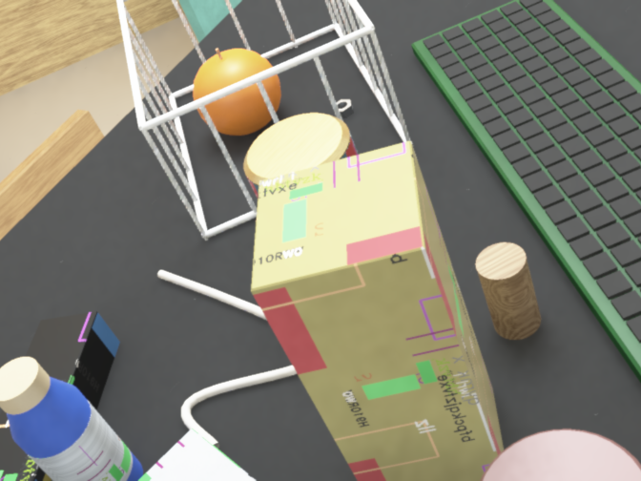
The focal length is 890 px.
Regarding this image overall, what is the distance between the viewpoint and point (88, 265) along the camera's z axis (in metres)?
0.75

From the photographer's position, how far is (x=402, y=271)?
0.36 meters

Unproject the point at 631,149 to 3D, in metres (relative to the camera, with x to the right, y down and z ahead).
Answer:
(0.218, -0.064, 0.615)

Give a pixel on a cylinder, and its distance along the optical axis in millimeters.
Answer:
(508, 290), 522 millimeters

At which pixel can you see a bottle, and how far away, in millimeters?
(60, 427), 510 millimeters

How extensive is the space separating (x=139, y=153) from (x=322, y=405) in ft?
1.62

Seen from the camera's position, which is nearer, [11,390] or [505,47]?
[11,390]

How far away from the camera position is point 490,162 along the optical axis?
670 mm

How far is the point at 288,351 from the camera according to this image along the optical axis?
0.40 metres

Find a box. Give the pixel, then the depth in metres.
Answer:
[375,318], 0.382 metres

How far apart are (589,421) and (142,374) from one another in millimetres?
313

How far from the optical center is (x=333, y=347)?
1.295 feet

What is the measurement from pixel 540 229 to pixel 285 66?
217 millimetres

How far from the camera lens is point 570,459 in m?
0.37

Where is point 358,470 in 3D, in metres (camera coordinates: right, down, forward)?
(0.019, 0.119, 0.460)

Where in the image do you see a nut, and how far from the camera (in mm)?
[345, 108], 782 mm

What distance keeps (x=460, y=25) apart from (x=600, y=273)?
34.4cm

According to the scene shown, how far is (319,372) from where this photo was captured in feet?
1.33

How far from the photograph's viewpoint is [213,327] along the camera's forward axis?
2.134 ft
